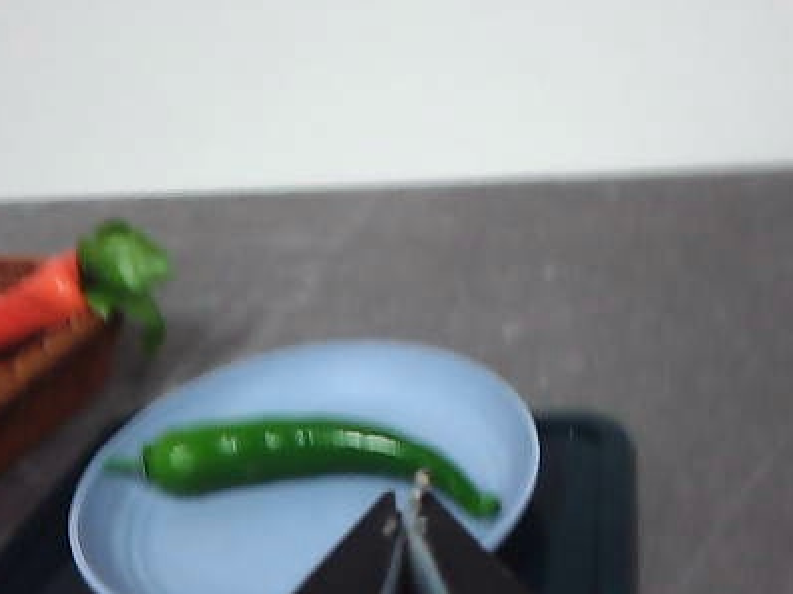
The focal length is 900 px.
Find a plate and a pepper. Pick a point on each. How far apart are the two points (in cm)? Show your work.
Plate: at (194, 569), depth: about 37.2 cm
Pepper: at (216, 455), depth: about 39.8 cm
Difference across the image: about 4.4 cm
Depth difference = 39.8 - 37.2 = 2.6 cm
Total distance = sqrt(difference across the image^2 + depth difference^2) = sqrt(4.4^2 + 2.6^2) = 5.1 cm
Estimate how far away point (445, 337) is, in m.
0.53
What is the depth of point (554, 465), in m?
0.41
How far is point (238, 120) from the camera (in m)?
0.78
